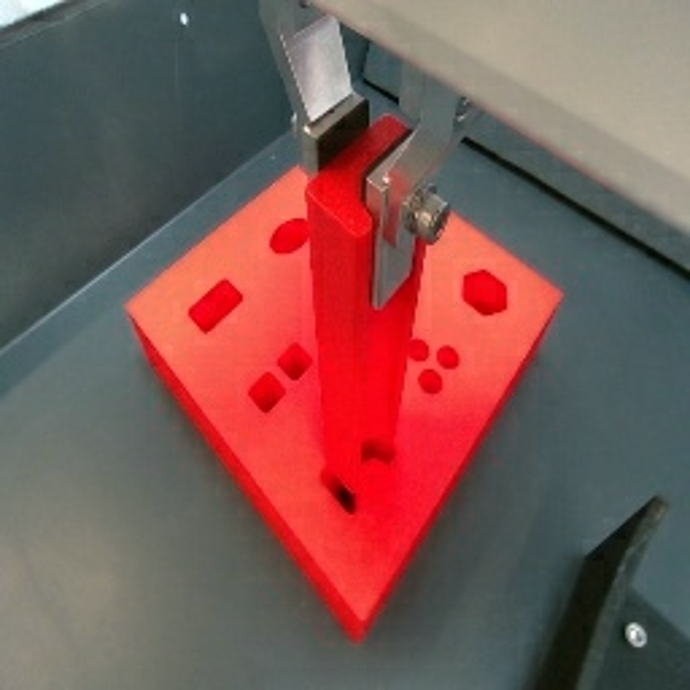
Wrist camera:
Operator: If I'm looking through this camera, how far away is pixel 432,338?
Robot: Its depth is about 28.5 centimetres.
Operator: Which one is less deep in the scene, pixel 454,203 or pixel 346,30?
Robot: Pixel 454,203 is the nearer one.
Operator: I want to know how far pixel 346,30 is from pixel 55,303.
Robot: Approximately 38.4 centimetres.
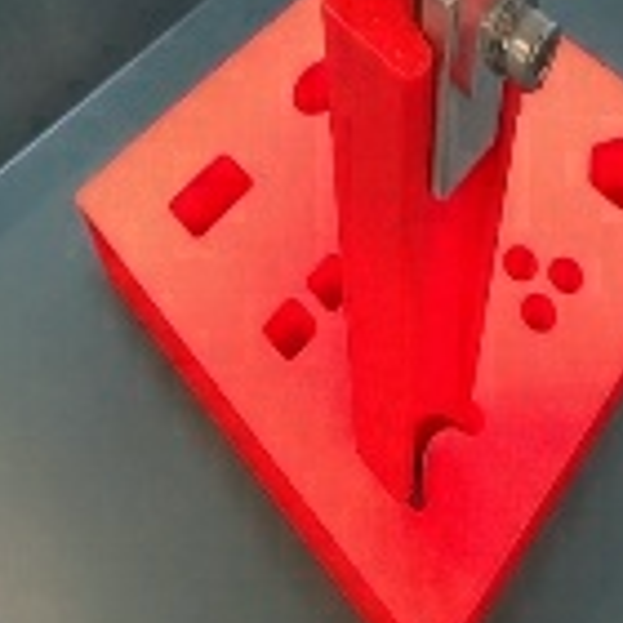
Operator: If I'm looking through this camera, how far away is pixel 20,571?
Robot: Its depth is about 31.2 centimetres.
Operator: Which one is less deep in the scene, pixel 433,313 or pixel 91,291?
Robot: Pixel 433,313 is the nearer one.
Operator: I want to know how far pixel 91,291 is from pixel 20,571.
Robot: Approximately 10.9 centimetres.
